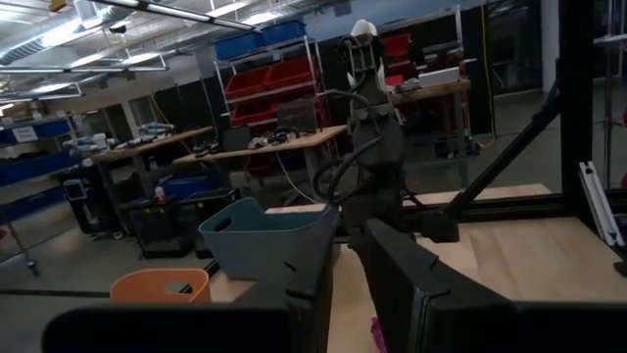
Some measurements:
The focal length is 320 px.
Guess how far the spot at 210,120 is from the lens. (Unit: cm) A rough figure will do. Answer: 454 cm.
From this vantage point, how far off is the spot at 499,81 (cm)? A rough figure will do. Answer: 420 cm from the camera.
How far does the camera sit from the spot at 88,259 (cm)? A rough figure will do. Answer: The camera is 320 cm from the spot at 88,259.
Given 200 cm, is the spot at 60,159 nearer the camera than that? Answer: no
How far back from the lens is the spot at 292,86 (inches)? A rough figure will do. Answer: 138 in.
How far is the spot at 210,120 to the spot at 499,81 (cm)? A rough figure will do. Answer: Around 400 cm.
